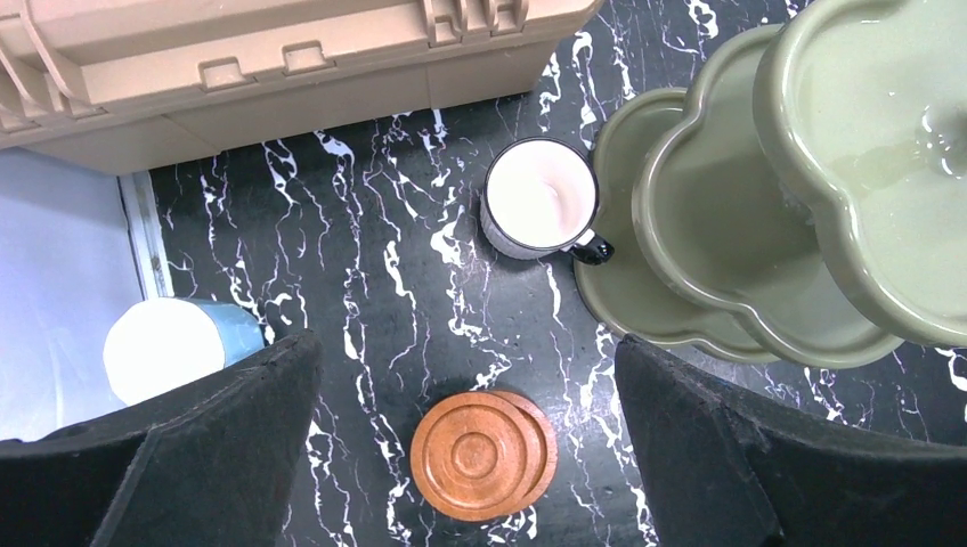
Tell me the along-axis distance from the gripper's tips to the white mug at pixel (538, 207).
20.0 centimeters
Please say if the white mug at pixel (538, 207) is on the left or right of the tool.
right
